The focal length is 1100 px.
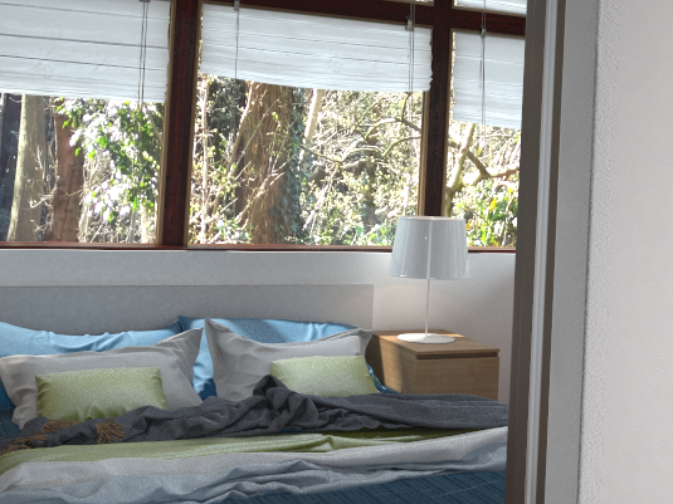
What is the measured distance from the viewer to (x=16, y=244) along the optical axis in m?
5.10

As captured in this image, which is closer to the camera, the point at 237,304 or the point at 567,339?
the point at 567,339

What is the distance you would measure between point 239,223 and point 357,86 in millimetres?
916

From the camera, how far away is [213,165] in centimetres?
542

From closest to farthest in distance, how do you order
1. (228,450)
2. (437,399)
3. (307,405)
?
(228,450)
(307,405)
(437,399)

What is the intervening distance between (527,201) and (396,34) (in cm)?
443

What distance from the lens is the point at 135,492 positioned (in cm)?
337

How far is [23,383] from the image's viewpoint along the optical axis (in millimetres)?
4553

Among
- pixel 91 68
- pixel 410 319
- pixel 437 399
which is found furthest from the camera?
pixel 410 319

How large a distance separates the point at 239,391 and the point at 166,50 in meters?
1.67

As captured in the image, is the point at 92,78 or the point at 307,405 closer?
the point at 307,405

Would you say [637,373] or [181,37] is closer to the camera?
[637,373]

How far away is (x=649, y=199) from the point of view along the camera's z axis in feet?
4.00

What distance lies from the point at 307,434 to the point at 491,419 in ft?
2.25

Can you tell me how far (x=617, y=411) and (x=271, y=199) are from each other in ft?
14.2

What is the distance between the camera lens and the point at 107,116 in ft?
17.1

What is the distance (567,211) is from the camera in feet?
4.32

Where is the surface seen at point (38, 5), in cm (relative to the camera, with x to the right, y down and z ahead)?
(-134, -112, 504)

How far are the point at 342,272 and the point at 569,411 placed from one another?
4.23 meters

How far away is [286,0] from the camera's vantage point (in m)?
5.46

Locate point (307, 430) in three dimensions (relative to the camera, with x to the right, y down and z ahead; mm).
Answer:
(-95, 628, 4064)

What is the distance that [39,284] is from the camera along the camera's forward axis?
5.06 metres

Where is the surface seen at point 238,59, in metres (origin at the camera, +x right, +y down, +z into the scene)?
(-0.48, -0.94, 5.36)
